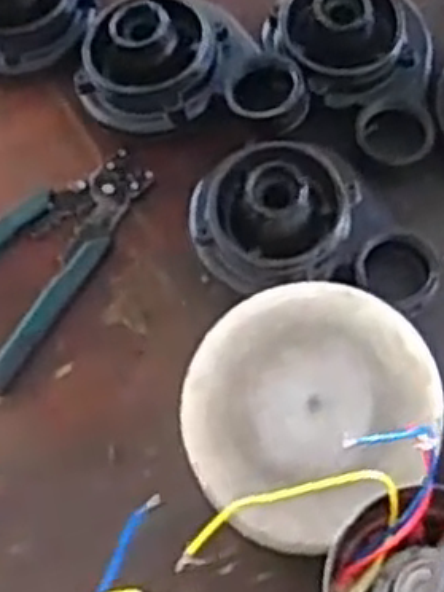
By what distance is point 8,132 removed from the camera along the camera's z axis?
75.4 centimetres

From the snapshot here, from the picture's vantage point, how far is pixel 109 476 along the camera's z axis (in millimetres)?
653

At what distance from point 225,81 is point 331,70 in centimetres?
7.7

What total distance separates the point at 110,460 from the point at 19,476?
57 millimetres

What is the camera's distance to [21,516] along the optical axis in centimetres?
65.2

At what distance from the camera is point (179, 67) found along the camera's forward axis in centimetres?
70.4

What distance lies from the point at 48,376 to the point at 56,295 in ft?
0.172

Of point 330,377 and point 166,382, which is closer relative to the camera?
point 330,377

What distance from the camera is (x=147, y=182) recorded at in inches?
28.53

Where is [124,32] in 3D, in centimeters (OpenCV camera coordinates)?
(-6.7, -18.1, 68.9)

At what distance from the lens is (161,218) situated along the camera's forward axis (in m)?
0.718

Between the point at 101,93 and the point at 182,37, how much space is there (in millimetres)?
69

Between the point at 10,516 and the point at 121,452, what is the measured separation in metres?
0.075

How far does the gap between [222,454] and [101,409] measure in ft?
0.367

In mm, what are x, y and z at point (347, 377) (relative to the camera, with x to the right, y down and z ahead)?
(74, 48, 598)

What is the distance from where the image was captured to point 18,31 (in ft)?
2.400

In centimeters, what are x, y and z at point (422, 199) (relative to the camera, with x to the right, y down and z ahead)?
(14.2, -6.8, 70.5)

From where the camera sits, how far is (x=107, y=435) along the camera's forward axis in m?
0.663

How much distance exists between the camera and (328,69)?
701 millimetres
